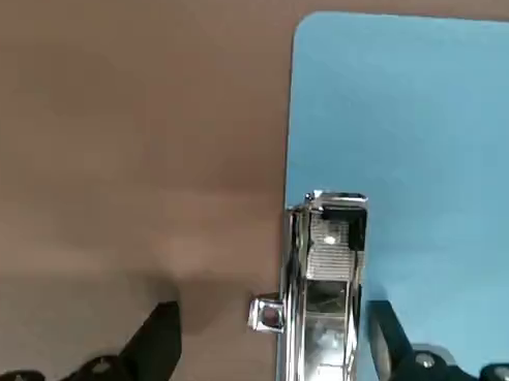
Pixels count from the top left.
Lining up the fingers on the clip located at x=325, y=309 means moving them 0.02 m right and 0.00 m up.
Measured from the camera, the clip located at x=325, y=309 is 0.15 m away.
